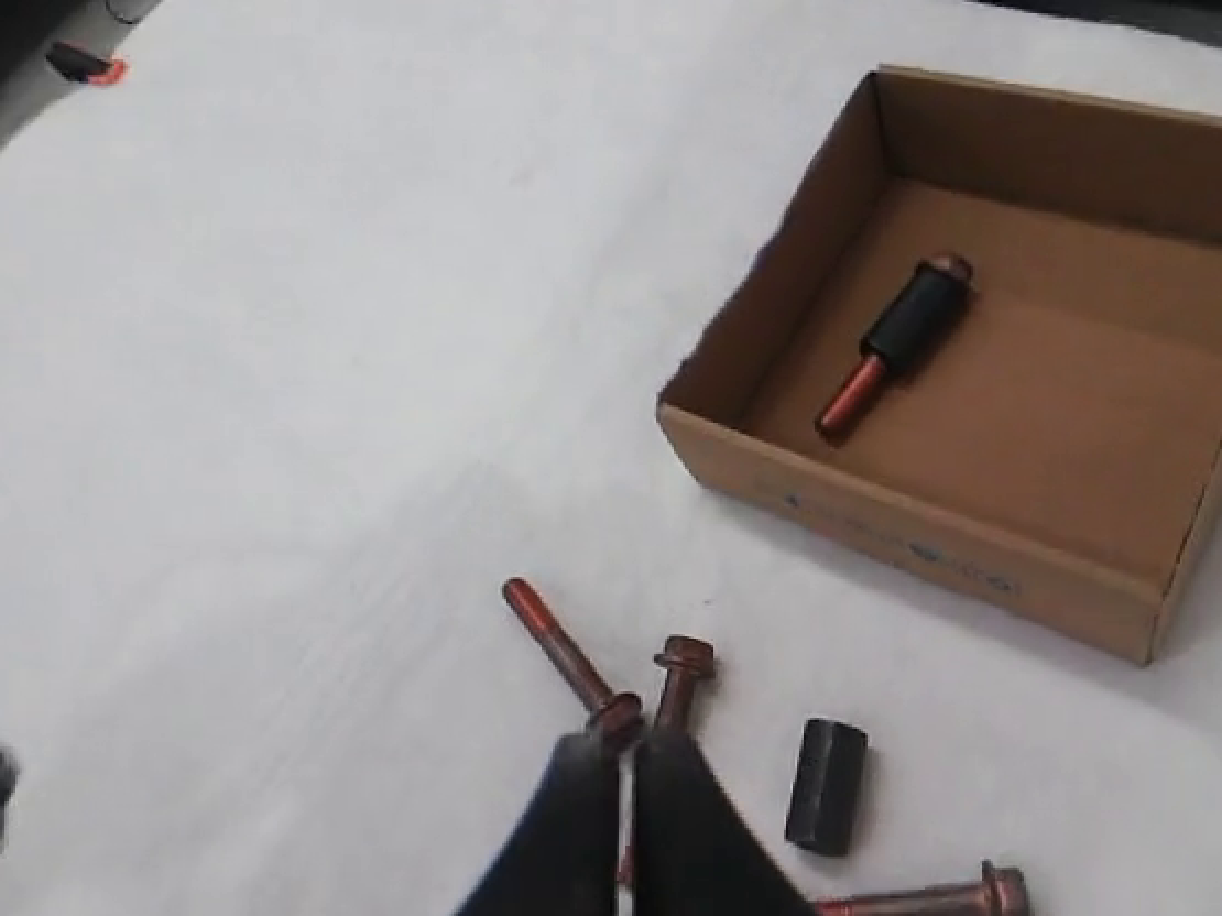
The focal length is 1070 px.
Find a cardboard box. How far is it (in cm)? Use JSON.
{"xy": [1044, 472], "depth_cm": 32.0}
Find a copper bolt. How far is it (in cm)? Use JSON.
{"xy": [996, 903], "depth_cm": 26.7}
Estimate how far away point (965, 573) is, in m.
0.295
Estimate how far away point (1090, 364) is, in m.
0.329
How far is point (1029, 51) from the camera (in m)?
0.384
